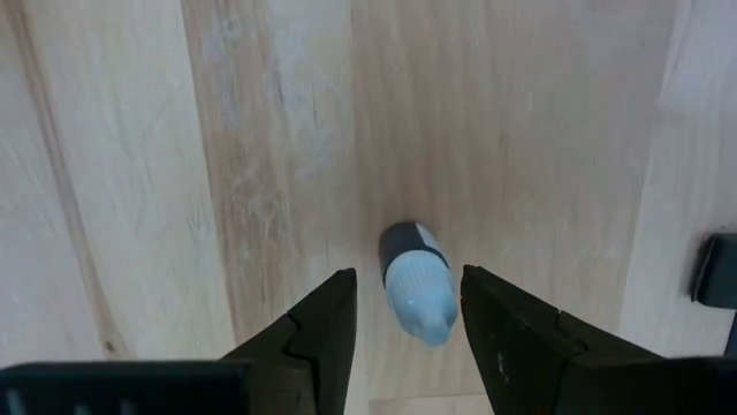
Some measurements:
- Would you say the food coloring bottle at (417, 287) is less than 2 inches from the gripper's fingertips? True or false?
- true
